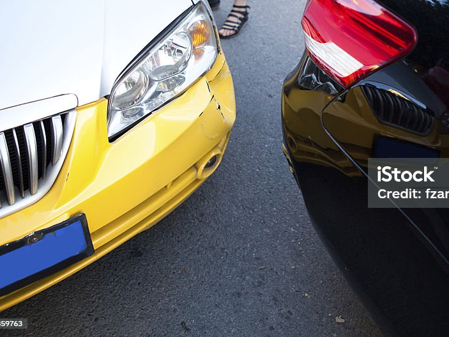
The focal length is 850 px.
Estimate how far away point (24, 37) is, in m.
2.457
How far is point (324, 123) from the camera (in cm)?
228.9
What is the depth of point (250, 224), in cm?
309.0
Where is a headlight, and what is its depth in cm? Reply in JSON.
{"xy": [163, 70], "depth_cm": 261.8}
